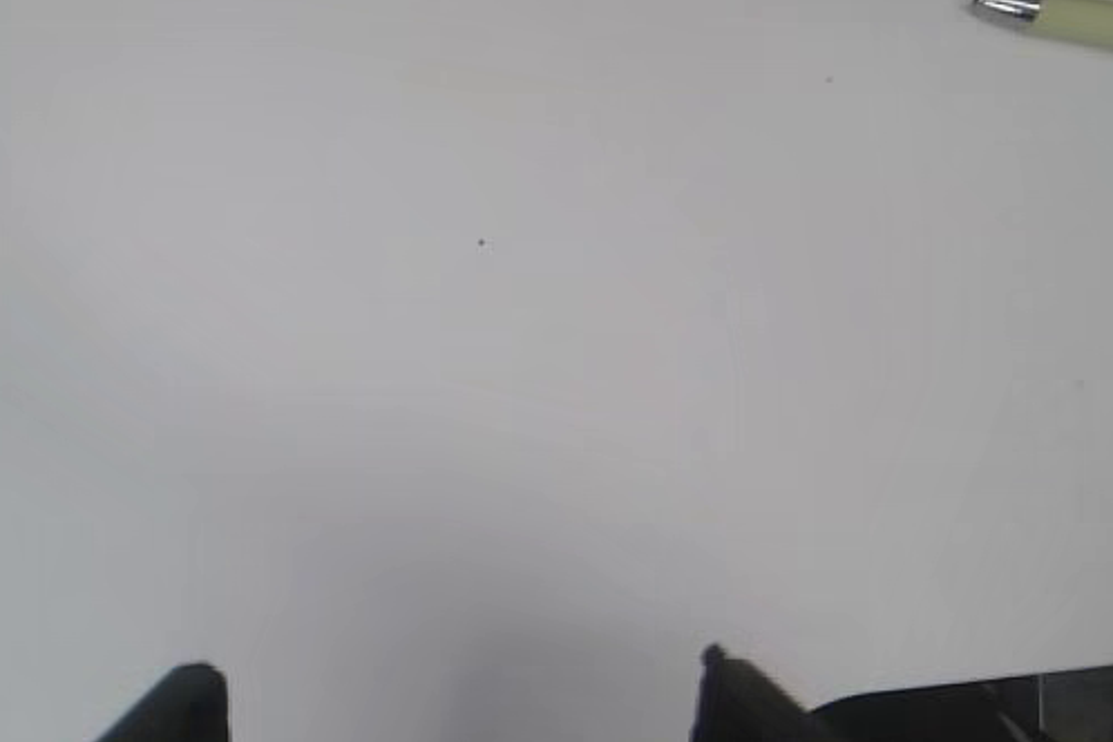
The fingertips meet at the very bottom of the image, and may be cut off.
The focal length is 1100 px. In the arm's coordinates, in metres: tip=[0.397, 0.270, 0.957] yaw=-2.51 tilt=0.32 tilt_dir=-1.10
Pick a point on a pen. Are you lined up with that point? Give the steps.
Pen: pixel (1058, 16)
Going straight down, the gripper lands at: (415, 527)
Offset right in the image ≈ 0.178 m
Offset up in the image ≈ 0.146 m
Image right, in the arm's axes = (cos(yaw), sin(yaw)) = (cos(-2.51), sin(-2.51)) = (-0.807, -0.590)
Image up, in the arm's axes = (-sin(yaw), cos(yaw)) = (0.590, -0.807)
Move = offset right × image right + offset up × image up = 0.178 × (-0.807, -0.590) + 0.146 × (0.590, -0.807) = (-0.058, -0.223) m
New position = tip + move = (0.397, 0.270) + (-0.058, -0.223) = (0.339, 0.047) m
Distance to move = √((-0.058)² + (-0.223)²) = 0.230 m
Lined up (within 0.02 m)? 0.230 ≥ 0.02, so no
